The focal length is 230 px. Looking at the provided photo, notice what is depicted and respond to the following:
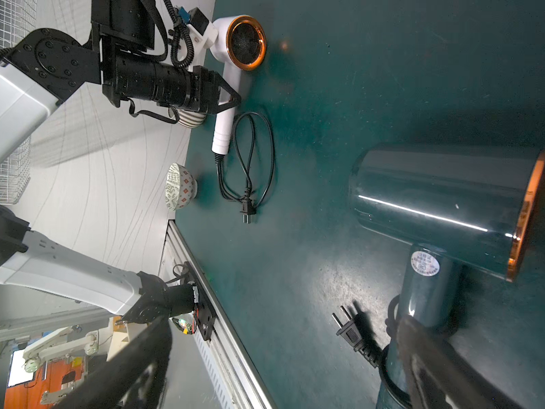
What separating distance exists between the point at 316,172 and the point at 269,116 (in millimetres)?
156

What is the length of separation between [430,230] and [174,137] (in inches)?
28.96

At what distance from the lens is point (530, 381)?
0.504 feet

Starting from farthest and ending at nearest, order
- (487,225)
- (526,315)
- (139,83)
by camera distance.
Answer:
(139,83) → (526,315) → (487,225)

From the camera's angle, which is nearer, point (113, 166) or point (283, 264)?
point (283, 264)

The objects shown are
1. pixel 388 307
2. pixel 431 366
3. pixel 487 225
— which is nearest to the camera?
pixel 431 366

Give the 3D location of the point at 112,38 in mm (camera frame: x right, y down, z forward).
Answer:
(-196, -190, 286)

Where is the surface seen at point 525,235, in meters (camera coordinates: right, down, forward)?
(0.137, 0.015, 0.119)

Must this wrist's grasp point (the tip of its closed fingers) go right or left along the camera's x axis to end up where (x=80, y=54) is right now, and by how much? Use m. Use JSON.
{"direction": "left", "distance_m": 0.228}

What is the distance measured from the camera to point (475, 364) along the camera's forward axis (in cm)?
17.6

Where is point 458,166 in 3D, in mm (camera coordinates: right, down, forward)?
(118, -22, 140)

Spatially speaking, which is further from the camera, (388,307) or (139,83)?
(139,83)

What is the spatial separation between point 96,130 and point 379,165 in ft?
2.337

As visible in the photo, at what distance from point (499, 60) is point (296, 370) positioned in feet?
1.258

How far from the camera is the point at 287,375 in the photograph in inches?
13.14

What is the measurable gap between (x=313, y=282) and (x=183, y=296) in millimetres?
363

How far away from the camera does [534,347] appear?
6.01 inches

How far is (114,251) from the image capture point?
751 millimetres

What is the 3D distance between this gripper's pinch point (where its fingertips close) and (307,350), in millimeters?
253

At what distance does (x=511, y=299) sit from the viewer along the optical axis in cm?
16.3

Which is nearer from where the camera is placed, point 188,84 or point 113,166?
point 188,84

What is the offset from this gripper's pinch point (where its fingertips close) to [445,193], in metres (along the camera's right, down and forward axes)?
(0.107, -0.055, 0.048)

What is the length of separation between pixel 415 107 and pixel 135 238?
82.8 centimetres

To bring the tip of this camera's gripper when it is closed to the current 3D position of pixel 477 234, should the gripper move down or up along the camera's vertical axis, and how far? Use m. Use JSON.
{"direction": "up", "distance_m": 0.032}

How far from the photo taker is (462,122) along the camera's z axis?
193mm

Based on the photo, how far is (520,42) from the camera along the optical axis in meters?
0.167

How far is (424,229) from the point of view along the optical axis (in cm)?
15.3
